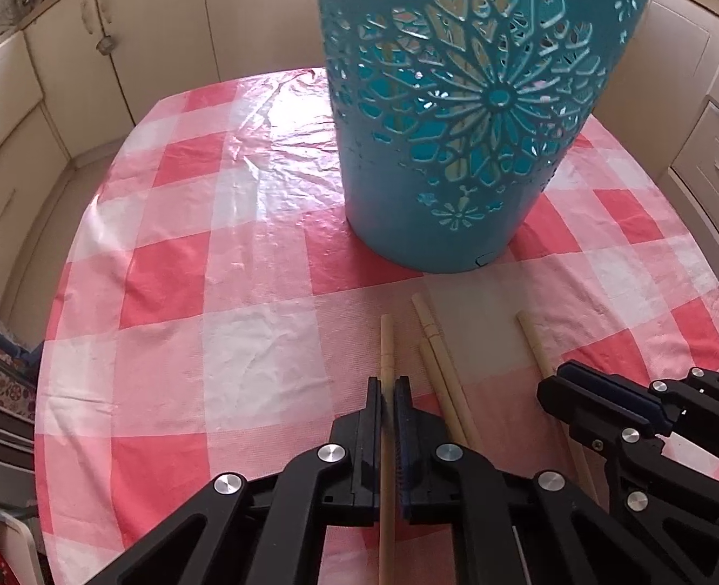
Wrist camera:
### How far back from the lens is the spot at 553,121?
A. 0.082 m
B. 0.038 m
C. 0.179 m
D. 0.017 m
A. 0.082 m

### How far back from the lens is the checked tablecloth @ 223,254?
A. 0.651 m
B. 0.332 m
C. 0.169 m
C. 0.169 m

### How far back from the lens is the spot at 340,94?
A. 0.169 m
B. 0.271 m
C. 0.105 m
C. 0.105 m

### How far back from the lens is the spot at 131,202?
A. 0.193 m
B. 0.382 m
A. 0.193 m

